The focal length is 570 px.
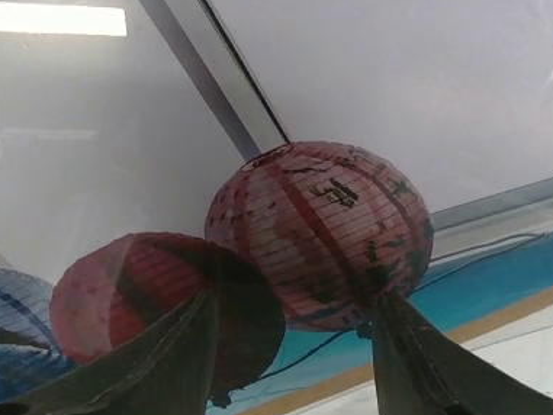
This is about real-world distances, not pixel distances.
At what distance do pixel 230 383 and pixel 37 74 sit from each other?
0.097 m

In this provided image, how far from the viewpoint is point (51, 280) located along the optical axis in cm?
14.3

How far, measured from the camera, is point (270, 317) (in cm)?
15.1

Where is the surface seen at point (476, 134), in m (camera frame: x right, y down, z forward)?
(0.046, -0.017, 0.128)

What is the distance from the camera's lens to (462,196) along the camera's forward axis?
137 millimetres

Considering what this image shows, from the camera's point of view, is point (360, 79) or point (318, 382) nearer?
point (360, 79)

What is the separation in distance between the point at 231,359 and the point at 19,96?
8.5 centimetres

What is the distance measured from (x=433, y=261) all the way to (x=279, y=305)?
4.2cm

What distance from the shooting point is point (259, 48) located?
11.6cm

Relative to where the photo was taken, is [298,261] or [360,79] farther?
[298,261]

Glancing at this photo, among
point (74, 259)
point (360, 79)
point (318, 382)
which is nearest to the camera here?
point (360, 79)

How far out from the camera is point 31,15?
110 millimetres

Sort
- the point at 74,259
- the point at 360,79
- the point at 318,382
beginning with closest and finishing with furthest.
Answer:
the point at 360,79, the point at 74,259, the point at 318,382

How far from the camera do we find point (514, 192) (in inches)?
5.40

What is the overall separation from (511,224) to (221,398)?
96 mm

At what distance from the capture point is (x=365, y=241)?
13.9 cm

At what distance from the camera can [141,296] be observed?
0.145m

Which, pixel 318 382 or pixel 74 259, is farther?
pixel 318 382

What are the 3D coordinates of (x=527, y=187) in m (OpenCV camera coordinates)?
(0.062, -0.005, 0.137)

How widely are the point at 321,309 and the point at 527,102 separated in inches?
2.85

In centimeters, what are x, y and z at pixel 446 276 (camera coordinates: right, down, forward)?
(4.6, 1.9, 15.0)

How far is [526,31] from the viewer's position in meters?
0.115

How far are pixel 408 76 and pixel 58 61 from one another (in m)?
0.070
